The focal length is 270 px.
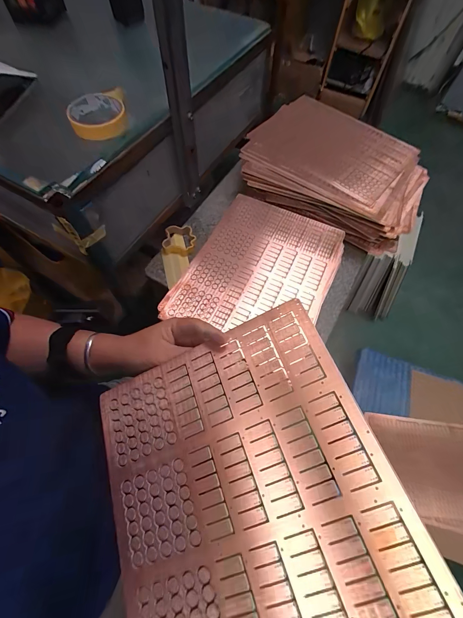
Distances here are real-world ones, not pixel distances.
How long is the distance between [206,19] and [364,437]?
883 millimetres

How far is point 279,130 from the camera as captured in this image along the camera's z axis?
689 millimetres

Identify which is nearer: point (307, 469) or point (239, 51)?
point (307, 469)

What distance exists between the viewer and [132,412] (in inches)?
11.25

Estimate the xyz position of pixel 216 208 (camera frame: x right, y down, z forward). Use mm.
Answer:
(-37, -251, 682)

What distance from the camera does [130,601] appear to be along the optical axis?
9.01 inches

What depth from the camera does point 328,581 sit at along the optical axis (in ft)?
0.619

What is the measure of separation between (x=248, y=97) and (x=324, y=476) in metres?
0.780

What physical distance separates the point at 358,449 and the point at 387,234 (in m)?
0.518

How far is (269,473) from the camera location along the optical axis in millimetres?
224

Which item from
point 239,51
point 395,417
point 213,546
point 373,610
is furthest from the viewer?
point 395,417

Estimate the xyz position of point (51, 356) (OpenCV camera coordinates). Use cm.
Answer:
(-21.6, 5.7, 32.8)

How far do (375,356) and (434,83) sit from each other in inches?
75.54

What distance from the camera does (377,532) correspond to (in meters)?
0.188

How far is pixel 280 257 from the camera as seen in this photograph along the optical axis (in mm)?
526

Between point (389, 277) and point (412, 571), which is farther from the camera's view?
point (389, 277)

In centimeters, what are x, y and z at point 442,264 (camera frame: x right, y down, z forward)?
(99.8, -21.2, 129.2)

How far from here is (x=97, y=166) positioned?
0.388 m

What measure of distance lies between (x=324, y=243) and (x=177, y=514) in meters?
0.494

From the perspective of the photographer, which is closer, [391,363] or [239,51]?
[239,51]

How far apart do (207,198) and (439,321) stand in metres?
1.121

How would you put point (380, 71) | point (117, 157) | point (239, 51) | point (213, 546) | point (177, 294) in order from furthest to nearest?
point (380, 71), point (239, 51), point (177, 294), point (117, 157), point (213, 546)

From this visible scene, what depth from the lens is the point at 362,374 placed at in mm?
880
